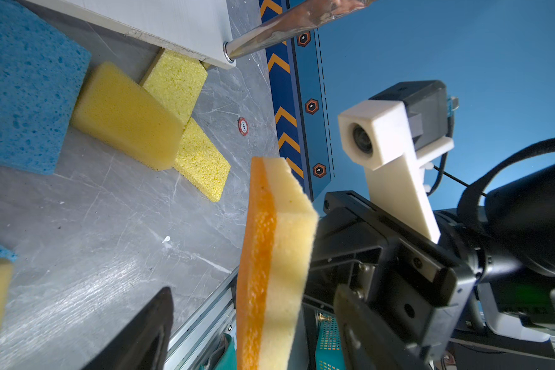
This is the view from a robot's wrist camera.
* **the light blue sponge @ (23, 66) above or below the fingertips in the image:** Above
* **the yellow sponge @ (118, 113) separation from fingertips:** 8.9 in
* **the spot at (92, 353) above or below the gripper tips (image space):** Below
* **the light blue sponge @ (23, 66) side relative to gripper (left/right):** Left
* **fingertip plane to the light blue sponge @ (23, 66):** 5.2 in
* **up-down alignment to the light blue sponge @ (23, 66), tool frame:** 3.4 in up
